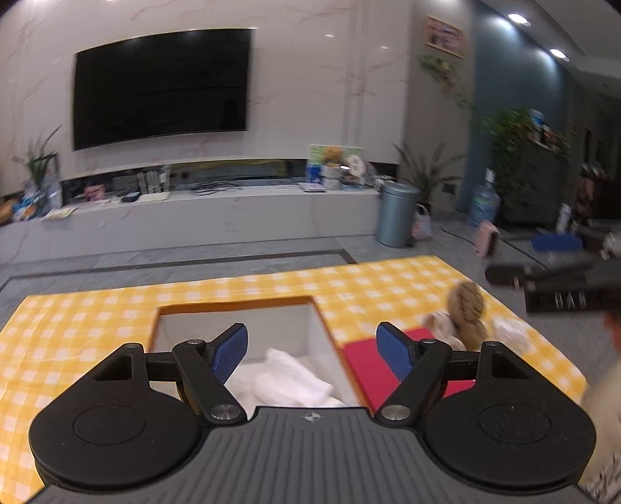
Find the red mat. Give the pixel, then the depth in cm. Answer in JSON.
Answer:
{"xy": [361, 357], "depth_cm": 28.8}

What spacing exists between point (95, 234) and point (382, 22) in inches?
94.42

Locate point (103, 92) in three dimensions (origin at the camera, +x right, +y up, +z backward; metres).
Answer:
(-1.237, 0.993, -1.184)

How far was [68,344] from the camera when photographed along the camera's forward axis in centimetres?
37.7

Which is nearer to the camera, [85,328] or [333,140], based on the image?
[85,328]

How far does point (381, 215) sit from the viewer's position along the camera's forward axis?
1851 mm

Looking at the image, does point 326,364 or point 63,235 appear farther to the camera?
point 63,235

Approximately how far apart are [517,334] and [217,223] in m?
1.60

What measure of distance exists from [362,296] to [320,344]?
258 mm

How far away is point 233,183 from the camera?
1.82 m

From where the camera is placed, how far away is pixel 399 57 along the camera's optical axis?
66.70 inches

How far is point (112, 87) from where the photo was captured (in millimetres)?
1193

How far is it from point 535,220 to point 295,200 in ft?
8.69

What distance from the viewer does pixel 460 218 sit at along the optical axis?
2500 millimetres

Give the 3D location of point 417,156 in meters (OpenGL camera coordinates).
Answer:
(0.840, 0.817, -2.112)

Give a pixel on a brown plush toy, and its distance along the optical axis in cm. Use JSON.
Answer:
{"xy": [468, 314], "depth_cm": 44.1}

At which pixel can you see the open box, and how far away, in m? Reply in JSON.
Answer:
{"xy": [233, 306], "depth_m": 0.368}

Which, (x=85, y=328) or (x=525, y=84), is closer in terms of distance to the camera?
(x=85, y=328)

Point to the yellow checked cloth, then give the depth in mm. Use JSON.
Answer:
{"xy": [272, 283], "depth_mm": 620}

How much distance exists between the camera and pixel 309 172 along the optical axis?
190.8cm

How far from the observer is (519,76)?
77.38 inches
